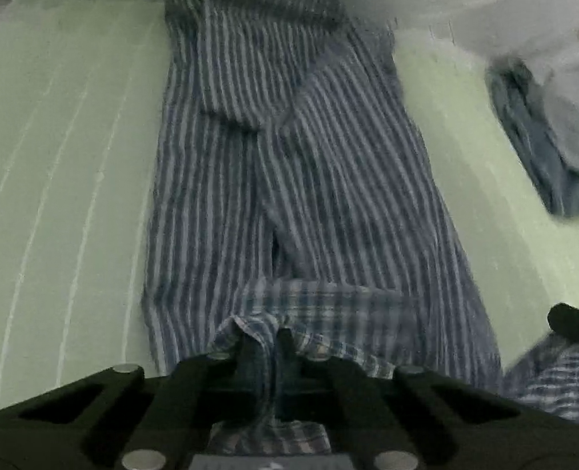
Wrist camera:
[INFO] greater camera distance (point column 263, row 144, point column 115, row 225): point column 263, row 144
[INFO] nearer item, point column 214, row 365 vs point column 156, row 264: point column 214, row 365
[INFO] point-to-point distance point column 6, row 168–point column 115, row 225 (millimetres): 98
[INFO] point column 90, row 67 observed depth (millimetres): 332
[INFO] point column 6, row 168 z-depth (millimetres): 251
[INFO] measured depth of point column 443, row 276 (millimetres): 295
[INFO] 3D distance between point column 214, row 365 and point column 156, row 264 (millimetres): 162
